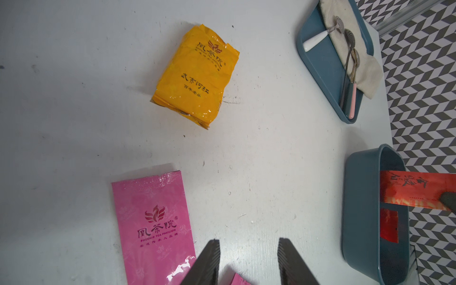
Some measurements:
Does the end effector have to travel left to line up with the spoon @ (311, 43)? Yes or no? No.
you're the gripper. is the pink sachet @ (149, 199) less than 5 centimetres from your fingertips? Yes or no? No.
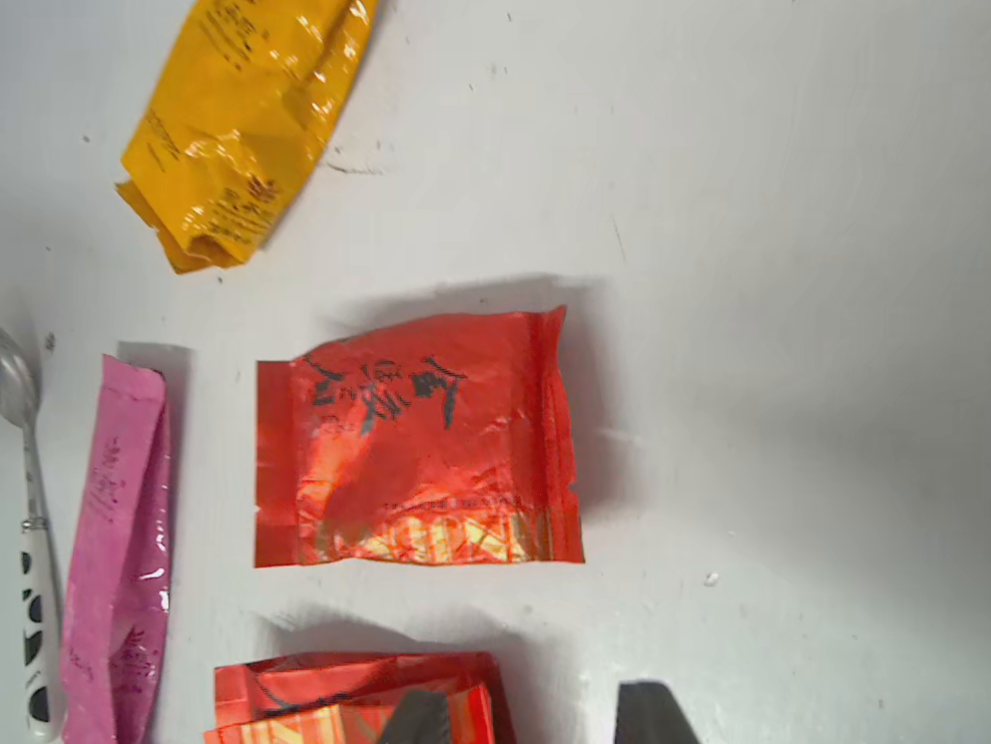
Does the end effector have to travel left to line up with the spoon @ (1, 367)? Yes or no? Yes.
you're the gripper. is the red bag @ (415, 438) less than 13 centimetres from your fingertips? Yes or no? Yes.
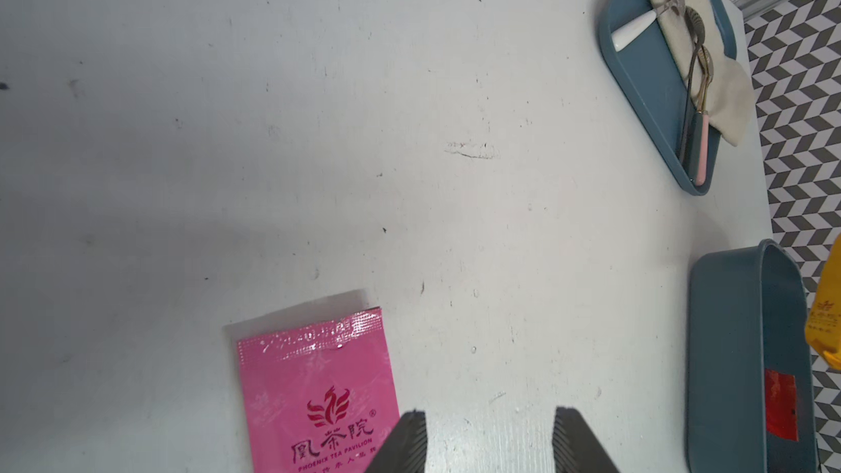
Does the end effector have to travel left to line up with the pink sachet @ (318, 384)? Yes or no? Yes.
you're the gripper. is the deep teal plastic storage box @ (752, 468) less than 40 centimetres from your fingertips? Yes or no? Yes.
